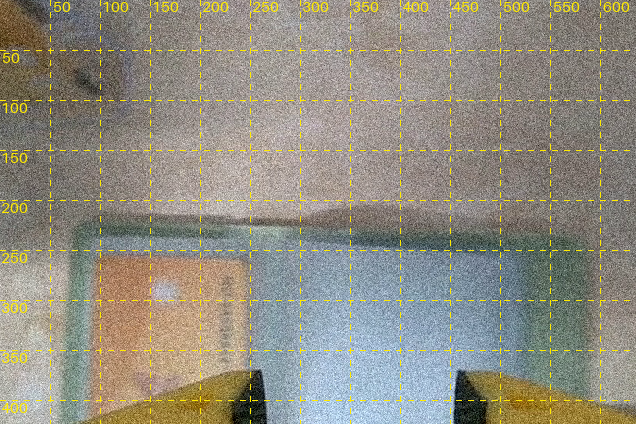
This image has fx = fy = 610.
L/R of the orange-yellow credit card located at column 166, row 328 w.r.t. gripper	Left
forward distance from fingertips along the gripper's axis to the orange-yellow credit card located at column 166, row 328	0.08m
